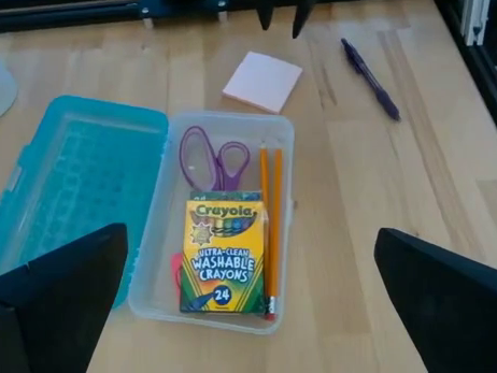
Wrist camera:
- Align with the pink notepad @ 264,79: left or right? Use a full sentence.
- The pink notepad @ 264,79 is positioned to the gripper's right.
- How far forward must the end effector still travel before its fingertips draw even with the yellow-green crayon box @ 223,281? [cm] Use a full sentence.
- Counting only the direction the gripper points, the yellow-green crayon box @ 223,281 is ahead of the jaw tips by 14.8 cm.
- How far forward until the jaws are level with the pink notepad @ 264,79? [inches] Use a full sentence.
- The forward distance from the fingertips along the gripper's axis to the pink notepad @ 264,79 is 14.0 in.
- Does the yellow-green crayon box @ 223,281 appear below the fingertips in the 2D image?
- Yes.
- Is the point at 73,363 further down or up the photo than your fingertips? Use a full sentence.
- In the photo, the point at 73,363 appears further down.
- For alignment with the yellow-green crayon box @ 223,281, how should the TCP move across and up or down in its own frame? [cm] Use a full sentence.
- In the tool frame, pointing the fingers straight at the yellow-green crayon box @ 223,281 calls for a shift of 0.8 cm to the left and 12.0 cm down.
